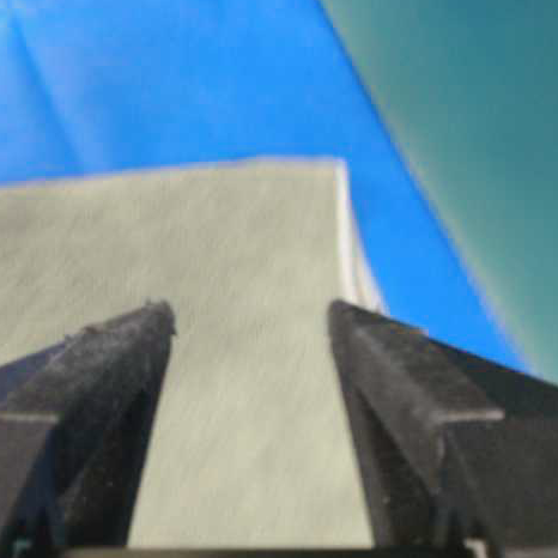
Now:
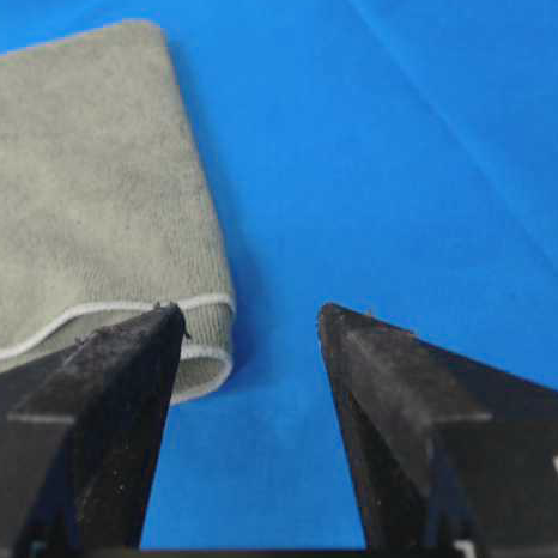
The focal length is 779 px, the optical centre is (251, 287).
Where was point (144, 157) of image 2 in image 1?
out of view
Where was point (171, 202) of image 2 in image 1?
out of view
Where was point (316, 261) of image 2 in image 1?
out of view
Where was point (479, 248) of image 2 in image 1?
out of view
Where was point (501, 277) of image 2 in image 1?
out of view
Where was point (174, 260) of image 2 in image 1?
out of view
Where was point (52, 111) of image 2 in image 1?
out of view
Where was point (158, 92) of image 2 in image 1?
out of view
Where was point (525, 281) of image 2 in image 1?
out of view
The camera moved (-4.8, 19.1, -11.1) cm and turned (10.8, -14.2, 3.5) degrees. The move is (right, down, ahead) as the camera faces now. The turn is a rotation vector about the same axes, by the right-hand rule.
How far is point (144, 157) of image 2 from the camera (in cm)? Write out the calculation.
In image 1: out of view, so can't triangulate
Estimated depth ≈ 42.5 cm
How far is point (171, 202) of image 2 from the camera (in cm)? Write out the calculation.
In image 1: out of view, so can't triangulate
Estimated depth ≈ 40.2 cm
